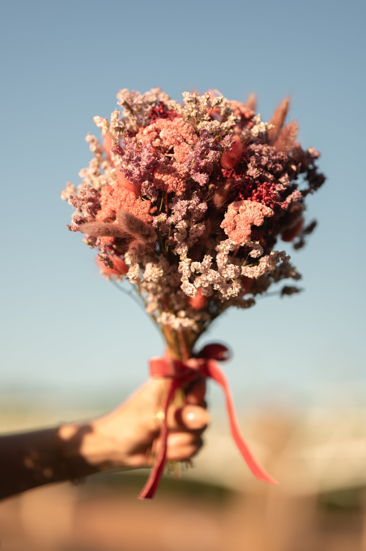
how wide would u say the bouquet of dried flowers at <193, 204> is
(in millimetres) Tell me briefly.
Just about 210 mm.
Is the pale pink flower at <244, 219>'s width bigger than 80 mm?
No
